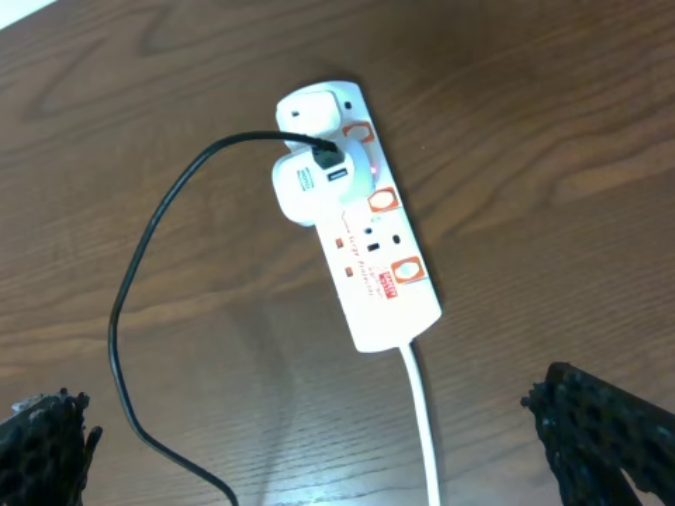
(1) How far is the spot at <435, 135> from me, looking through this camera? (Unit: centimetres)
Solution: 36.3 cm
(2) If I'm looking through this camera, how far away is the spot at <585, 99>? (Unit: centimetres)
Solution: 34.9 cm
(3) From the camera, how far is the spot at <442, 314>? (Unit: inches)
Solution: 13.7 in
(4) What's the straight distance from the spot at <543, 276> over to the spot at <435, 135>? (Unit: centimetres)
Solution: 13.1 cm
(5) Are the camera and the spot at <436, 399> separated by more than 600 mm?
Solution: no
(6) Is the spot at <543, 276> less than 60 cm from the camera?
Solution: yes
